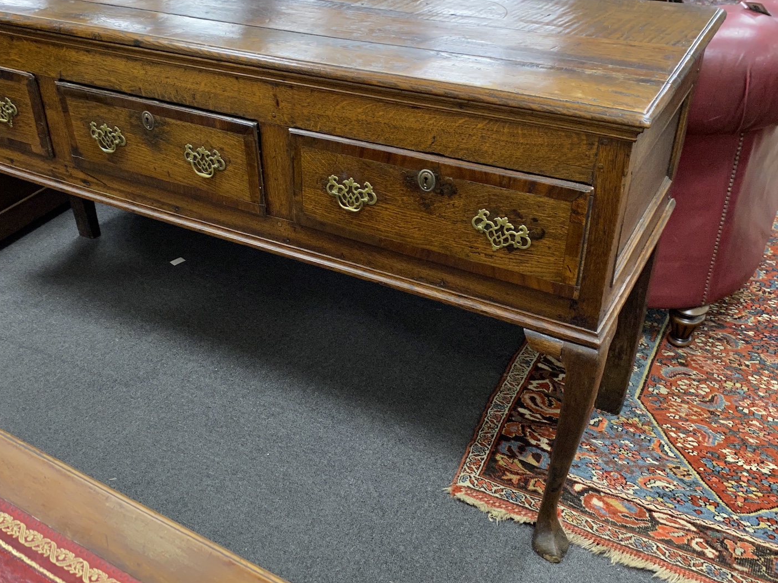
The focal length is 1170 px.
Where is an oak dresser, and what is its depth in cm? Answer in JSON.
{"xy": [325, 126], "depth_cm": 209.5}
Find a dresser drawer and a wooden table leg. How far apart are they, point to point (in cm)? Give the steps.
Dresser drawer: pixel (443, 211), depth ≈ 204.4 cm
Wooden table leg: pixel (566, 432), depth ≈ 218.7 cm
Offset across the image ≈ 47.7 cm
Depth offset = 218.7 - 204.4 = 14.3 cm
Total distance = sqrt(offset across the image^2 + depth offset^2) = sqrt(47.7^2 + 14.3^2) = 49.8 cm
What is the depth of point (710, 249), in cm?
275.3
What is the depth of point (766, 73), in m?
2.346
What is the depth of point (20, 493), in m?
1.924
